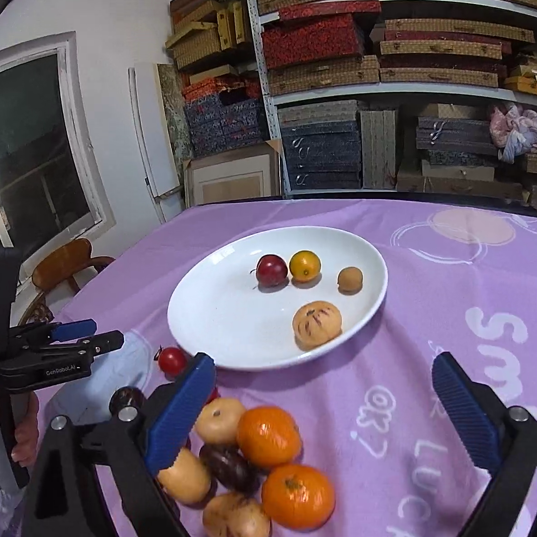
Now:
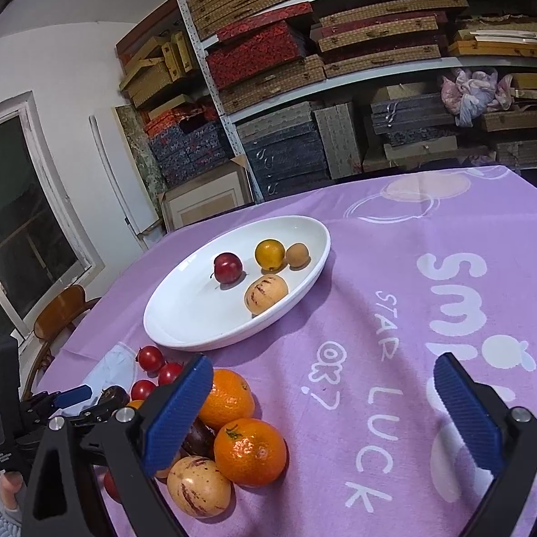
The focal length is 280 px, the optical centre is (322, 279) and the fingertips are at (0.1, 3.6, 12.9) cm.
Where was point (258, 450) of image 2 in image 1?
[314, 498]
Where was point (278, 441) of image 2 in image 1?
[329, 488]
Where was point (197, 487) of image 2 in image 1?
[242, 528]
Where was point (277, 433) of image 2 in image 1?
[330, 481]
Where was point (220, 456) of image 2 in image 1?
[272, 502]
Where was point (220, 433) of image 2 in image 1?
[273, 479]
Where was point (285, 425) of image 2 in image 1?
[332, 469]
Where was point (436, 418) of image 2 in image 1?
[477, 479]
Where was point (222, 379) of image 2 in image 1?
[273, 418]
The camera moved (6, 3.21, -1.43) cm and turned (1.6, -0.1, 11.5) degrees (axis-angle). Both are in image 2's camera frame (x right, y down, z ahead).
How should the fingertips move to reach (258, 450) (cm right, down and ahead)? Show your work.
Match in image 1: (314, 498)
Lens distortion: too large to triangulate
Estimated depth: about 13.8 cm
Right of the camera: about -3.7 cm
Down from the camera: about 10.0 cm
From the fingertips = (right, down, depth) - fingertips = (-3.7, 10.0, 13.8) - (0.1, 3.6, 12.9) = (-3.8, 6.4, 0.9) cm
Between the fingers? no
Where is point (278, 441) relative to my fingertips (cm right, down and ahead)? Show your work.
Match in image 1: (329, 488)
Lens distortion: too large to triangulate
Estimated depth: about 14.9 cm
Right of the camera: about -2.7 cm
Down from the camera: about 9.9 cm
From the fingertips = (right, down, depth) - fingertips = (-2.7, 9.9, 14.9) - (0.1, 3.6, 12.9) = (-2.8, 6.3, 2.0) cm
Between the fingers? no
